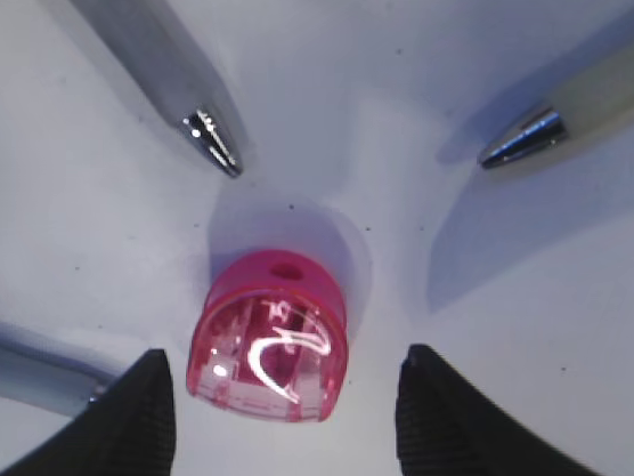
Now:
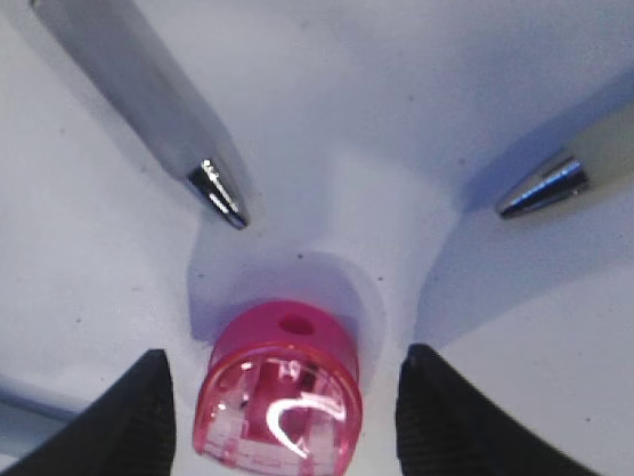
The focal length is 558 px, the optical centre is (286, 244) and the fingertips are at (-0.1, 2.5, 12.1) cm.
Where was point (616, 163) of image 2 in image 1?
[593, 114]
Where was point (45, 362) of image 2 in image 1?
[43, 310]
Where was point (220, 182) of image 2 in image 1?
[217, 133]
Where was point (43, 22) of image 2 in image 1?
out of view
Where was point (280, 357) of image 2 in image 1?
[270, 300]
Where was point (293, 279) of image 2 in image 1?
[284, 227]
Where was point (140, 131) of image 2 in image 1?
[139, 80]
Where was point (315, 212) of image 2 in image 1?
[306, 163]
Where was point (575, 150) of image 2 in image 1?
[554, 101]
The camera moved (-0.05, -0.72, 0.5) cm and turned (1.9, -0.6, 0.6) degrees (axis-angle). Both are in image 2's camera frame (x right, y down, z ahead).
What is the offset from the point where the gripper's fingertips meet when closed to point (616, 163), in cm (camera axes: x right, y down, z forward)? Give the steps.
In image 1: (593, 114)
Lens distortion: small
Without the rotation = (593, 114) rotated by (-1.9, 0.6, -0.6) degrees = (597, 129)
Parallax in y = 129 - 163 = -34 px
Pixels from centre = 129 - 244 = -115 px
Depth = (focal length * move down - pixels from centre * move ahead) / parallax = (558 * (-0.72) - (-115) * 0.5) / (-34) = (-401.76 - (-57.5)) / (-34) = -344.26 / (-34) = 10.1 cm
Right of the camera = (x - centre x) * depth / focal length = (616 - 286) * 10.1 / 558 = 6.0 cm
Down from the camera = (y - centre y) * depth / focal length = (163 - 244) * 10.1 / 558 = -1.5 cm
Offset = (right, down, depth) - fingertips = (6.0, -1.5, 10.1) - (-0.1, 2.5, 12.1) = (6.1, -4.0, -2.0) cm
Between the fingers? no
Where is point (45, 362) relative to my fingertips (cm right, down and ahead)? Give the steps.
In image 1: (43, 310)
Lens distortion: small
Without the rotation = (43, 310) rotated by (-1.9, 0.6, -0.6) degrees = (50, 331)
Parallax in y = 331 - 362 = -31 px
Pixels from centre = 331 - 244 = 87 px
Depth = (focal length * move down - pixels from centre * move ahead) / parallax = (558 * (-0.72) - 87 * 0.5) / (-31) = (-401.76 - 43.5) / (-31) = -445.26 / (-31) = 14.4 cm
Right of the camera = (x - centre x) * depth / focal length = (45 - 286) * 14.4 / 558 = -6.2 cm
Down from the camera = (y - centre y) * depth / focal length = (362 - 244) * 14.4 / 558 = 3.0 cm
Offset = (right, down, depth) - fingertips = (-6.2, 3.0, 14.4) - (-0.1, 2.5, 12.1) = (-6.1, 0.5, 2.3) cm
Between the fingers? no
